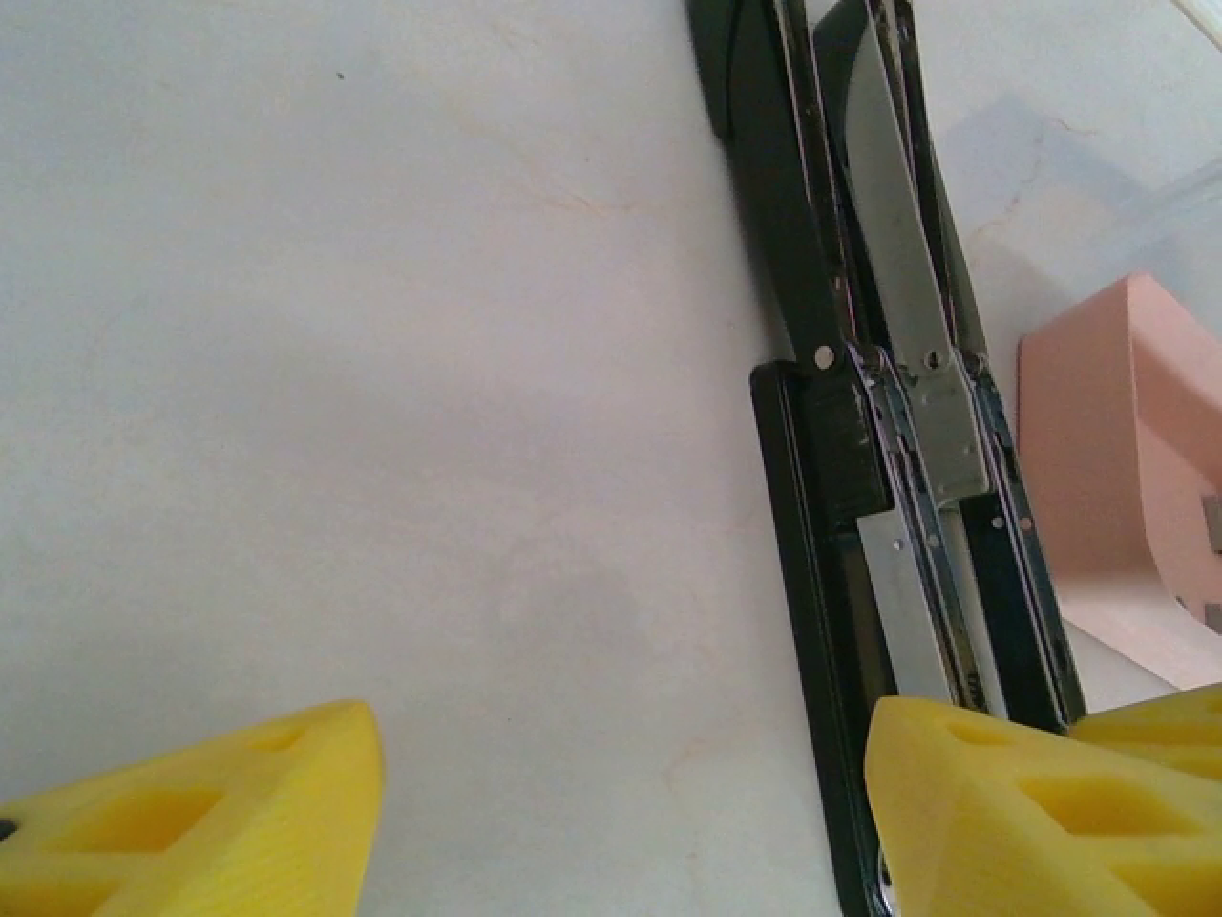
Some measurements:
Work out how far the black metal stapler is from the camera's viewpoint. 0.176 m.
